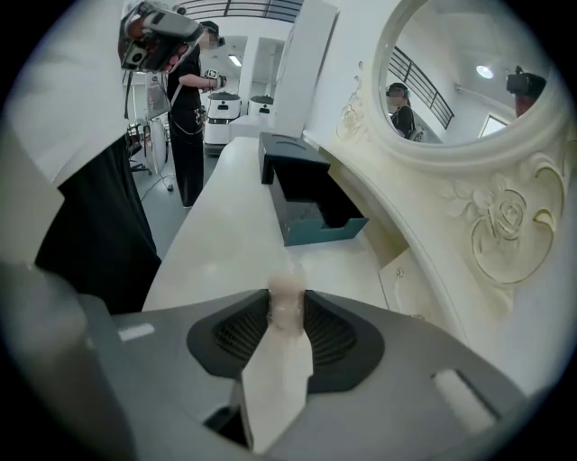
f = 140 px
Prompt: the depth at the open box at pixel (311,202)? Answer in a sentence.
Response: The open box at pixel (311,202) lies at roughly 317 millimeters from the camera.

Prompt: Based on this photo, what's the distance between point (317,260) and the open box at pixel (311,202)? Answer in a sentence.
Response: As the crow flies, point (317,260) to the open box at pixel (311,202) is 157 millimeters.

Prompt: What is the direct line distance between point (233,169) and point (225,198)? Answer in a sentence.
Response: distance from point (233,169) to point (225,198) is roughly 143 millimeters

